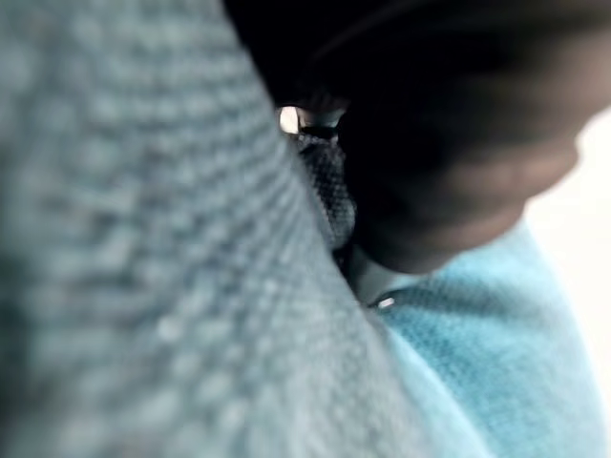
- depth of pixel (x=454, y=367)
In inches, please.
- 3 inches.
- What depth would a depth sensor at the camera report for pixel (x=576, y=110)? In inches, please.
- 2 inches.
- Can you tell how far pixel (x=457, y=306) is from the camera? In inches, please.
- 3 inches.
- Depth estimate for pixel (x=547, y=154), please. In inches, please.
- 2 inches.
